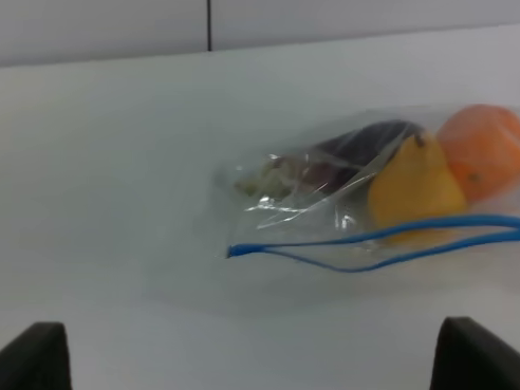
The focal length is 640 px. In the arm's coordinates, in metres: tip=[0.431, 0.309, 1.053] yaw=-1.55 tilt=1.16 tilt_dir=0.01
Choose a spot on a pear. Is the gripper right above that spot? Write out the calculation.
Pear: at (415, 188)
Where the gripper would land: below the image
Gap right in the image ≈ 0.137 m
Gap up in the image ≈ 0.274 m
Image right, in the arm's axes = (cos(yaw), sin(yaw)) = (cos(-1.55), sin(-1.55)) = (0.021, -1.000)
Image up, in the arm's axes = (-sin(yaw), cos(yaw)) = (1.000, 0.021)
Move = gap right × image right + gap up × image up = 0.137 × (0.021, -1.000) + 0.274 × (1.000, 0.021) = (0.277, -0.131) m
Goal = tip + move = (0.431, 0.309) + (0.277, -0.131) = (0.708, 0.178) m
Distance to move = √(0.277² + (-0.131)²) = 0.306 m
Lined up (within 0.02 m)? 0.306 ≥ 0.02, so no
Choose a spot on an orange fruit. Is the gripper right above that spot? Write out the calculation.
Orange fruit: at (483, 141)
Where the gripper would land: below the image
Gap right in the image ≈ 0.188 m
Gap up in the image ≈ 0.303 m
Image right, in the arm's axes = (cos(yaw), sin(yaw)) = (cos(-1.55), sin(-1.55)) = (0.021, -1.000)
Image up, in the arm's axes = (-sin(yaw), cos(yaw)) = (1.000, 0.021)
Move = gap right × image right + gap up × image up = 0.188 × (0.021, -1.000) + 0.303 × (1.000, 0.021) = (0.307, -0.182) m
Goal = tip + move = (0.431, 0.309) + (0.307, -0.182) = (0.738, 0.127) m
Distance to move = √(0.307² + (-0.182)²) = 0.357 m
Lined up (within 0.02 m)? 0.357 ≥ 0.02, so no
